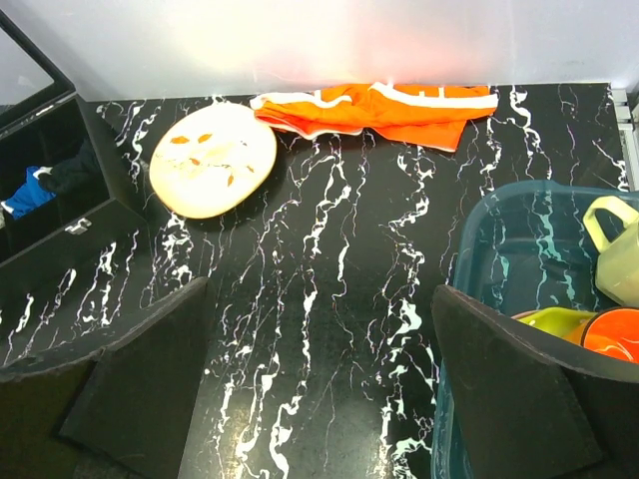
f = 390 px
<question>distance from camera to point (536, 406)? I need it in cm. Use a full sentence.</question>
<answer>The distance between the lens and point (536, 406) is 7.6 centimetres.</answer>
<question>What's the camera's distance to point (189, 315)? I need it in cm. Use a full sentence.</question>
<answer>Point (189, 315) has a depth from the camera of 12.4 centimetres.</answer>
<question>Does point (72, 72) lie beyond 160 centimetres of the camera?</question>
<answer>No</answer>
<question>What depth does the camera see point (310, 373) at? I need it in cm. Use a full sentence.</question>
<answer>Seen from the camera, point (310, 373) lies at a depth of 46.2 centimetres.</answer>
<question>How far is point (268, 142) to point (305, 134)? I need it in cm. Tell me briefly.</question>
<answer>Straight-line distance, point (268, 142) to point (305, 134): 5.6 centimetres.</answer>
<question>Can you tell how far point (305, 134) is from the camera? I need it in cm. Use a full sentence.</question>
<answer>Point (305, 134) is at a depth of 57.4 centimetres.</answer>
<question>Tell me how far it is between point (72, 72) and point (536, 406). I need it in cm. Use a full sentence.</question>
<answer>Between point (72, 72) and point (536, 406), the distance is 81.2 centimetres.</answer>
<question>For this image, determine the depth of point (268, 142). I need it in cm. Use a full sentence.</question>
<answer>The distance from the camera to point (268, 142) is 57.8 centimetres.</answer>
